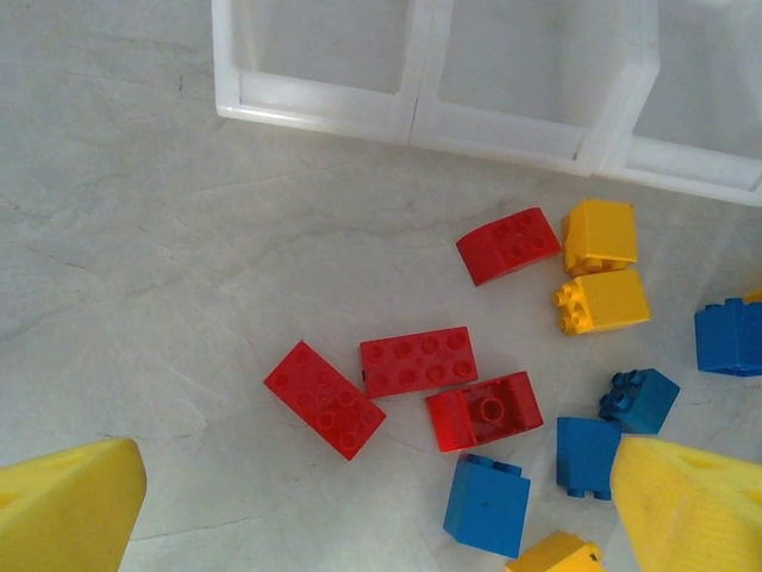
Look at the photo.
Is the blue brick at column 485, row 513 located up or down from the red lego at column 322, row 396, as seen in the picture?
=> down
In this wrist photo, which way must the blue cube at column 638, row 402 be shifted sideways to sit at the horizontal centre?
=> left
Judging by the image, which way, down or up, should the blue brick at column 485, row 513 go to reach the blue cube at column 638, row 402?
=> up
Would a person carrying the blue cube at column 638, row 402 over to the blue brick at column 485, row 513 have to move it toward the right or the left side of the photo?
=> left
To end up at the blue cube at column 638, row 402, should the red lego at column 322, row 396 be nudged left or right?
=> right
With the red lego at column 322, row 396 as the fixed target, is the yellow cube at column 599, row 229 moved down or up in the image?
=> down
Does the red lego at column 322, row 396 measure under 1 cm across?
=> no
Horizontal position check: is the yellow cube at column 599, row 229 right or left of the red lego at column 322, row 396 in the image?
=> right
